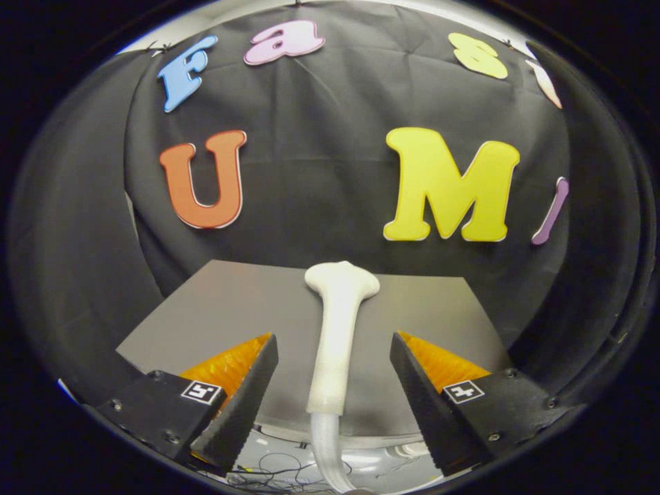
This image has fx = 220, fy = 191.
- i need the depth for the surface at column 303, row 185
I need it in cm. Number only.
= 45.4
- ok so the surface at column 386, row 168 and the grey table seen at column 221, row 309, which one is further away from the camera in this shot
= surface at column 386, row 168
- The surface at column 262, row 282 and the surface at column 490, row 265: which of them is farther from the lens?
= surface at column 490, row 265
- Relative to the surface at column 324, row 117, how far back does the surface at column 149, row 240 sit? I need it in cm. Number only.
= 13.3
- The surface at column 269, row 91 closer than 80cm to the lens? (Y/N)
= Y
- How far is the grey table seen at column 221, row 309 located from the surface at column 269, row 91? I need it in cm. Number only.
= 48.7
